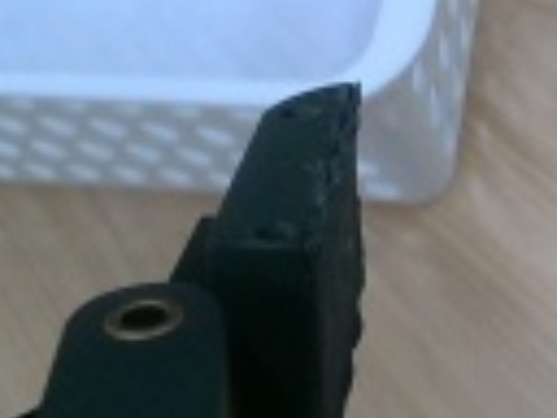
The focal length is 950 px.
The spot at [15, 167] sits 0.27 meters from the camera.
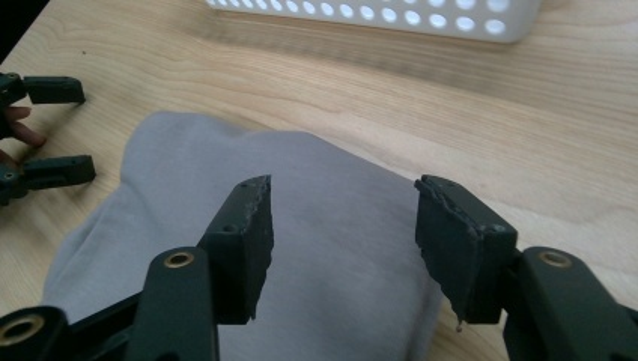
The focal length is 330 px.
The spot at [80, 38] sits 0.36 meters from the camera.
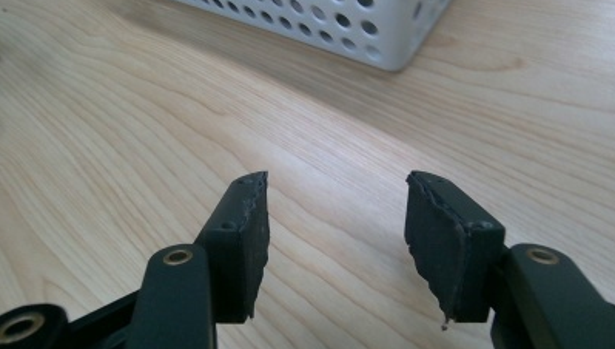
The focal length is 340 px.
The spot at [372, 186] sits 0.15 meters from the camera.
